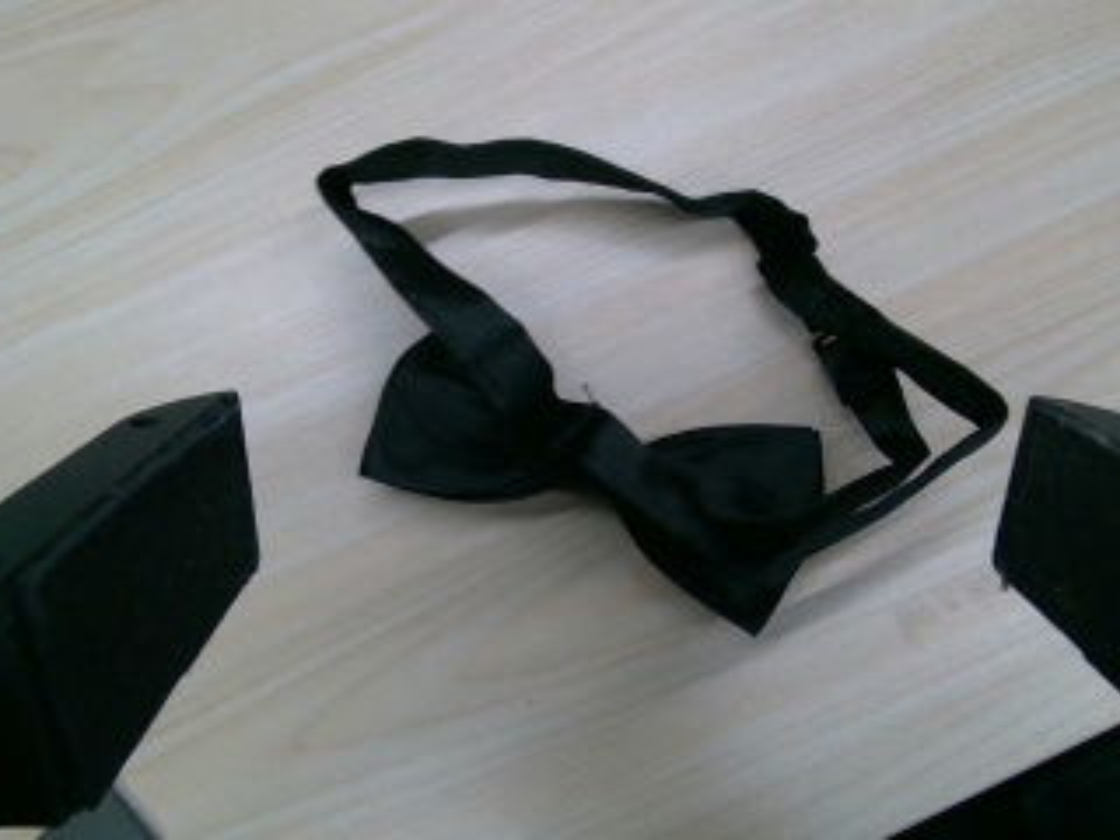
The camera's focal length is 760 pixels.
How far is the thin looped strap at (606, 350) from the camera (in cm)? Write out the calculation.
Real size: about 12.7 cm
Edge pixels: (368, 254), (928, 482)
Size in pixels = sqrt((928 - 368)^2 + (482 - 254)^2) = 605 px
Distance from the camera = focal length * real size / size in pixels = 760 * 12.7 / 605 = 16.0 cm
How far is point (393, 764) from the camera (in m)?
0.171
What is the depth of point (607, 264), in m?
0.190
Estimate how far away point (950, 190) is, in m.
0.190
